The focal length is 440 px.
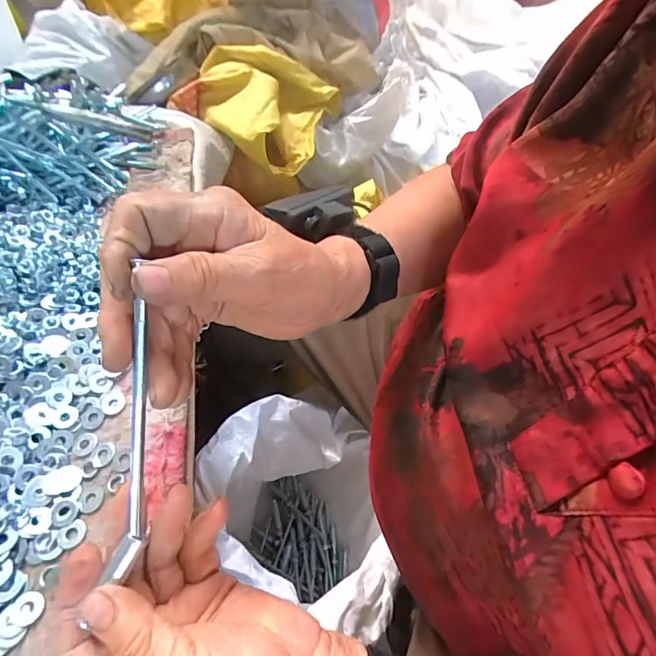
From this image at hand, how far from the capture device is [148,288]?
196 millimetres

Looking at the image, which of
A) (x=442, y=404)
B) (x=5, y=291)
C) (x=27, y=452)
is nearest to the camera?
(x=442, y=404)

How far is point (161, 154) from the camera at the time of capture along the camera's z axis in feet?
1.781

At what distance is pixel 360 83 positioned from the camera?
31.57 inches

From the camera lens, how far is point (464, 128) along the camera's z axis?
2.767ft

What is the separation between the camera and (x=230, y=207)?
21.6 cm

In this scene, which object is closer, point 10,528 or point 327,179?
point 10,528

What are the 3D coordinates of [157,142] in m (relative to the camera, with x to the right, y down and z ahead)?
(-0.215, -0.234, 0.555)

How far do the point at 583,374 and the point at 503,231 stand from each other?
0.087 metres

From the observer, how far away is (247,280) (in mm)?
208

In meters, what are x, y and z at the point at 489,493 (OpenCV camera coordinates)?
(0.080, 0.082, 0.219)

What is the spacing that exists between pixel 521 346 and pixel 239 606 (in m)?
0.199

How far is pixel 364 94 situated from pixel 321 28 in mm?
127

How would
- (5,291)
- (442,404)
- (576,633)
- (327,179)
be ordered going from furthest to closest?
(327,179) → (5,291) → (442,404) → (576,633)

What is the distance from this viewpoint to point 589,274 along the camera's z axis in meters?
0.196

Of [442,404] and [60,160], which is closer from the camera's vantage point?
[442,404]

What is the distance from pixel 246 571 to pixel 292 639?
17.5 centimetres

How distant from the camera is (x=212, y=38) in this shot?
673 millimetres

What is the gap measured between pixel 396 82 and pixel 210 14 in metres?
0.329

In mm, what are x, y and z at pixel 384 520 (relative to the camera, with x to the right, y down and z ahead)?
(45, 151, 346)

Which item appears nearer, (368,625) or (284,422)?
(368,625)

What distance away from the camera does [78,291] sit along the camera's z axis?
1.364 feet

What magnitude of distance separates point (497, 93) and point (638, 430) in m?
1.022
